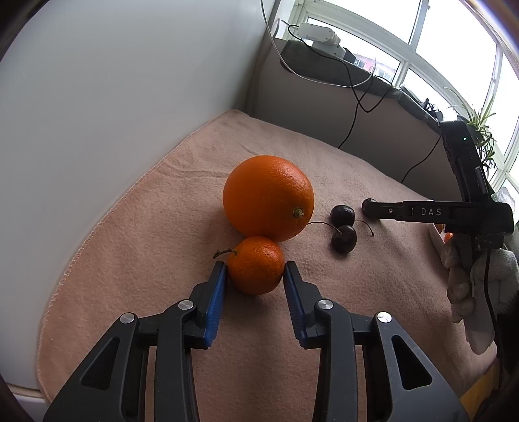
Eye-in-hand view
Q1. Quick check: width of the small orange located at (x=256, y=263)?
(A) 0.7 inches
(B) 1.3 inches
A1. (B)

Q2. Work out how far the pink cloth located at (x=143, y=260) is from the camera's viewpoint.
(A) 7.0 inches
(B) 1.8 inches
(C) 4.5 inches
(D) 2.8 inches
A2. (C)

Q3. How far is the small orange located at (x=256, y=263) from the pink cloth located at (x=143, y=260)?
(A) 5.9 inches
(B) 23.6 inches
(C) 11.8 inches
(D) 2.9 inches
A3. (D)

